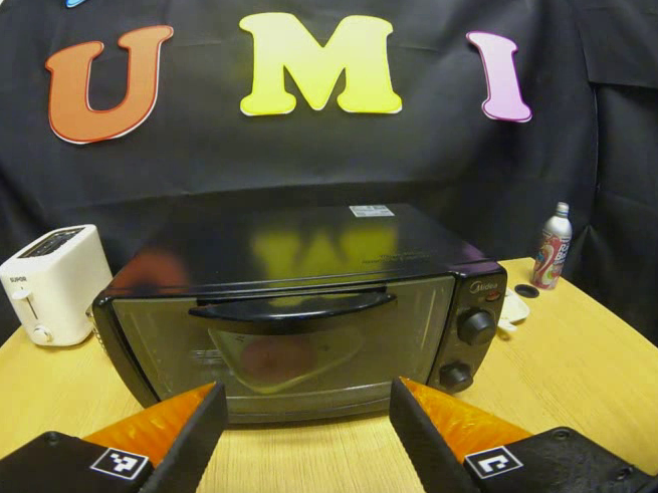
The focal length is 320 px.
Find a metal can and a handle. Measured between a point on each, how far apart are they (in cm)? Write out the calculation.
Metal can: at (556, 233), depth ≈ 42.5 cm
Handle: at (323, 305), depth ≈ 18.7 cm
Offset across the image ≈ 40.8 cm
Depth offset = 42.5 − 18.7 = 23.8 cm
Straight-line distance = √(offset across the image² + depth offset²) = √(40.8² + 23.8²) = 47.2 cm
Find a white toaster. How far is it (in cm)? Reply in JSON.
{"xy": [56, 275], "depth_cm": 31.8}
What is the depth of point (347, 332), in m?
0.217
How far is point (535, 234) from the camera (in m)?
0.715
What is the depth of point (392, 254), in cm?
23.7
